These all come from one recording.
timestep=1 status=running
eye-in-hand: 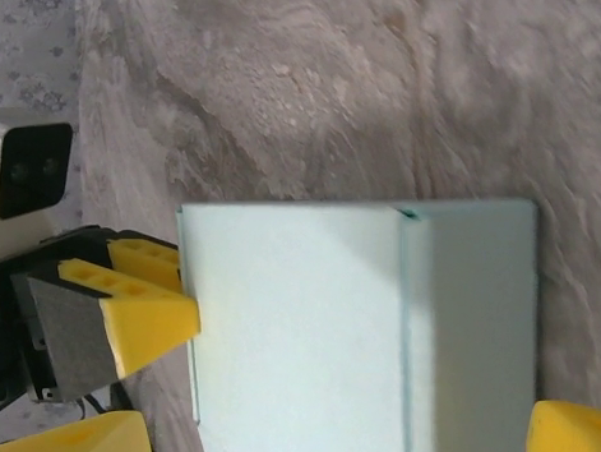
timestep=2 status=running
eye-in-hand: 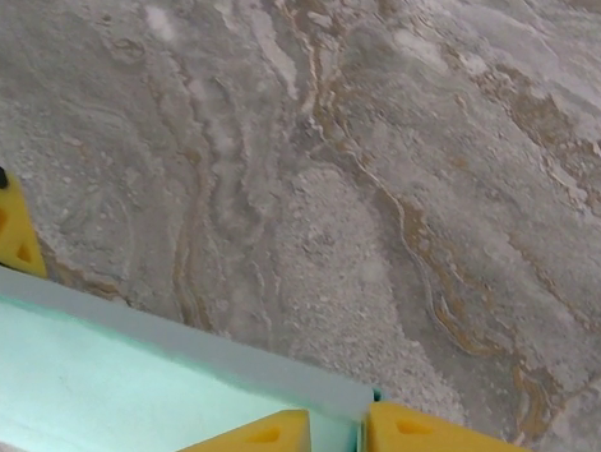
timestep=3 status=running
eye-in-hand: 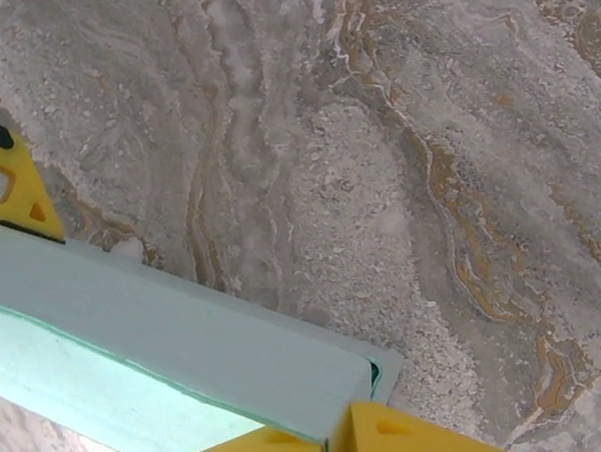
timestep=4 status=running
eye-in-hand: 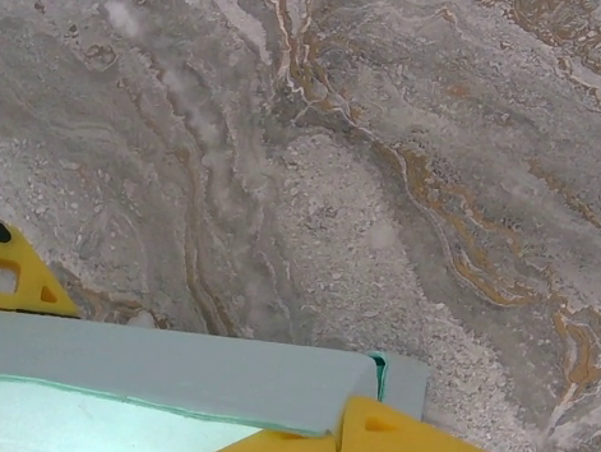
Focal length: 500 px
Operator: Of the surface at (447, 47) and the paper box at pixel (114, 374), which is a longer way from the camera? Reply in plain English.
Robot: That would be the surface at (447, 47).
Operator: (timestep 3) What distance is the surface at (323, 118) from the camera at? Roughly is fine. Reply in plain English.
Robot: I'd estimate 24 centimetres.
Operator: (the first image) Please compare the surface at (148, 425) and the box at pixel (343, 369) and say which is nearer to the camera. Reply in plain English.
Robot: The box at pixel (343, 369) is nearer.
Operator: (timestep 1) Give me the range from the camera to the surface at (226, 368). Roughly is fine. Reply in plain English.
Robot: Close to 19 centimetres.
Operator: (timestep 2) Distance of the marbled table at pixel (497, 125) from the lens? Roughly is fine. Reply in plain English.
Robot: The camera is 26 centimetres from the marbled table at pixel (497, 125).
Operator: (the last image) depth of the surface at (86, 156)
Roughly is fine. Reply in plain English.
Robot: Roughly 28 centimetres from the viewpoint.
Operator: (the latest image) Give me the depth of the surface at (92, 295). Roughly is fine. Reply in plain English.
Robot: Maybe 26 centimetres.
